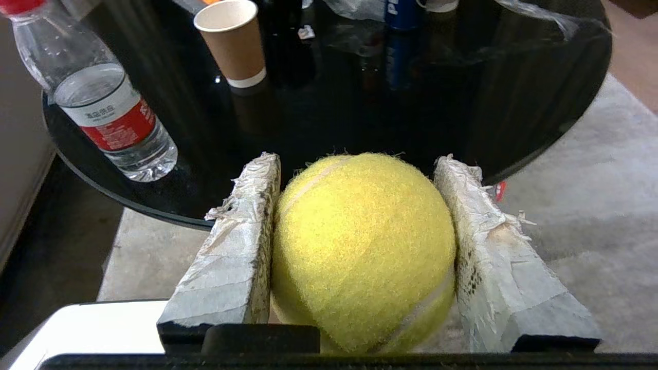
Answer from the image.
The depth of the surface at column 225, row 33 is 39.6 centimetres.
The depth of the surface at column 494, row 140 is 37.2 centimetres.
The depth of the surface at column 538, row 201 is 79.5 centimetres.
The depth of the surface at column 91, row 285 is 78.8 centimetres.
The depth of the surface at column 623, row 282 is 66.7 centimetres.
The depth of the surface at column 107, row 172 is 39.8 centimetres.
